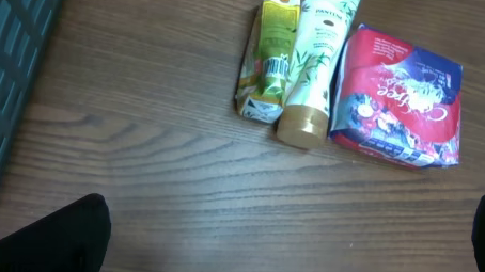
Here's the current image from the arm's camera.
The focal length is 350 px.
How far must the arm move sideways so the gripper is aligned with the green packet?
Answer: left 1.9 cm
From the fingertips, how far forward (along the gripper axis) is the green packet?
Answer: 21.7 cm
